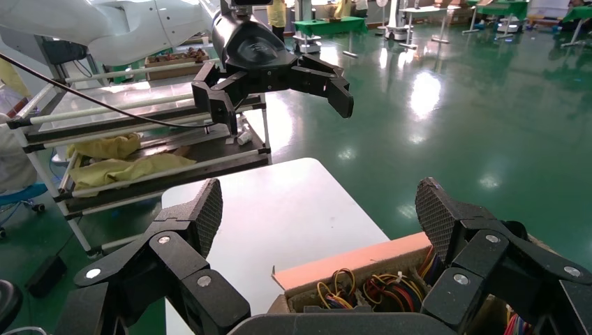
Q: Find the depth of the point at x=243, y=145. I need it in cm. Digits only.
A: 184.1
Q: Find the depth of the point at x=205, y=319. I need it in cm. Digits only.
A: 7.4
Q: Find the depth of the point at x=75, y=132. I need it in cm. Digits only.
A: 124.1
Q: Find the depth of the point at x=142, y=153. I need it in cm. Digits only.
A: 178.7
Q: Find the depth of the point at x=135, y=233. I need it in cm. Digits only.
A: 174.6
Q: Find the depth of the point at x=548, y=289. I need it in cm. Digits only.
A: 8.7
